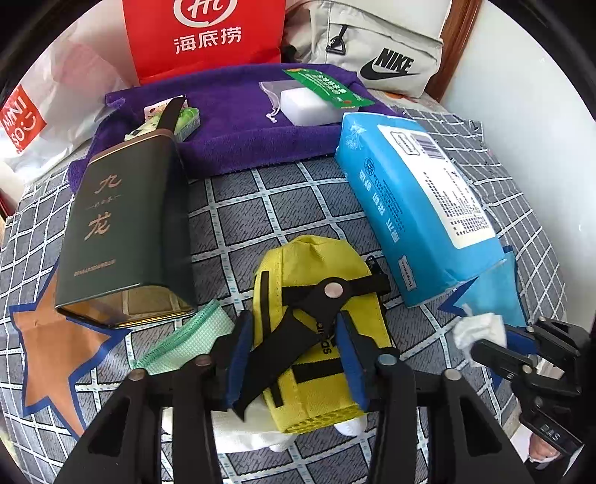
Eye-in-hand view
Operator: From where this photo was taken, how far away is pixel [167, 168]?
a. 222 mm
b. 116 mm
Robot: b
Operator: Quick one: depth of pixel [206, 443]?
a. 41 mm
b. 90 mm
Robot: a
Operator: Please verify whether the lens is less than 50 mm from pixel [233, 358].
a. No
b. Yes
Robot: a
Operator: What's the range from the camera to pixel [140, 285]?
a. 169 mm
b. 80 mm
Robot: b
